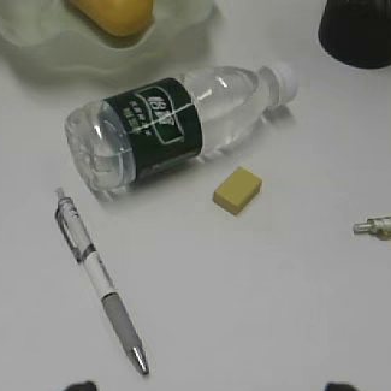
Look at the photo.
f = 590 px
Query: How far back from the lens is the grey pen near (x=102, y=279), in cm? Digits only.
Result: 37.2
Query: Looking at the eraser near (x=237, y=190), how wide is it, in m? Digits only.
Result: 0.024
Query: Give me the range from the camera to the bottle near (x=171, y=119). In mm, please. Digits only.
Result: 395
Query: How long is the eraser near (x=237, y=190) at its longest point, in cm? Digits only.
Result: 3.4
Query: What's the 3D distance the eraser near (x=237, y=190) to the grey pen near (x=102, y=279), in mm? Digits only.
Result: 117
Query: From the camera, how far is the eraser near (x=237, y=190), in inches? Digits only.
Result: 16.5
